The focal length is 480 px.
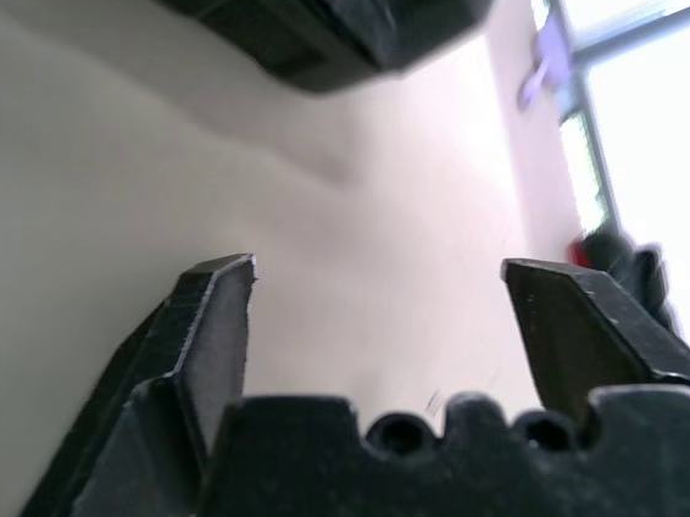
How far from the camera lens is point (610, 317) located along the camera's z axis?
2.68 inches

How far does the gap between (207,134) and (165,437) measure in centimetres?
6.8

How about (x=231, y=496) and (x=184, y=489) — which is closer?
(x=231, y=496)

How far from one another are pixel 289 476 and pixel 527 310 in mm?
64

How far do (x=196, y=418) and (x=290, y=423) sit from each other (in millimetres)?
17

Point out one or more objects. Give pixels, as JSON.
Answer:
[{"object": "case", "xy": [318, 15]}]

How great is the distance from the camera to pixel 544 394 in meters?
0.087

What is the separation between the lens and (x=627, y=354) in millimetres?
63

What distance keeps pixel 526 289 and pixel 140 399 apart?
0.072 meters

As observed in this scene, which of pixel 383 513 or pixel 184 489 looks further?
pixel 184 489

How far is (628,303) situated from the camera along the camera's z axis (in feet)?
0.231

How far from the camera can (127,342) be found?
0.066 metres

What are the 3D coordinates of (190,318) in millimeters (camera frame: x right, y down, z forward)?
(-22, 9, 70)

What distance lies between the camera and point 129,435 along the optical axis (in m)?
0.056

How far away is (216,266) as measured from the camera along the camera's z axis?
0.288ft

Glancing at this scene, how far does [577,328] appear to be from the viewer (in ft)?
0.246

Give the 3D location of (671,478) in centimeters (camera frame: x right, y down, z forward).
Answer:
(3.1, 2.1, 4.6)
